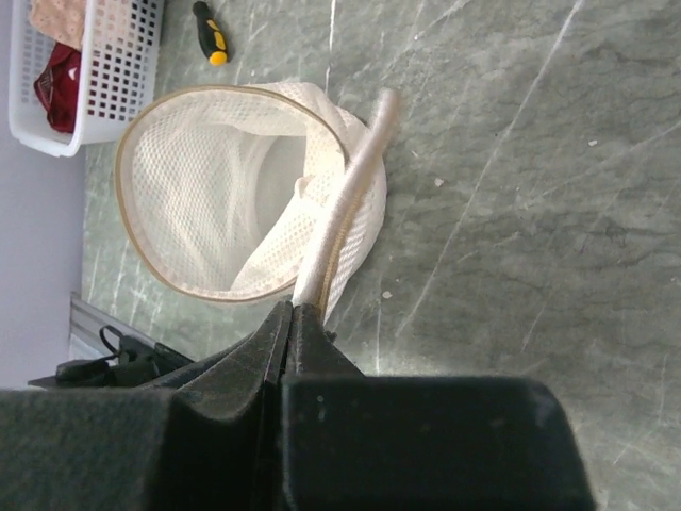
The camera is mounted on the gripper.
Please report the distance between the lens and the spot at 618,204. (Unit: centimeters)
~26.8 cm

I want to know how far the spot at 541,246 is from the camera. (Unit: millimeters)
~294 mm

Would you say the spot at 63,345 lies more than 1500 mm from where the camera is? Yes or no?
No

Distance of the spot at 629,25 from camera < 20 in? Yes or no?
Yes

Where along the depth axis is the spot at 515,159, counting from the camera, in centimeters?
~30.2 cm

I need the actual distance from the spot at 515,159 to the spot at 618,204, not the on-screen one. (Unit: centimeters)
~6.5 cm

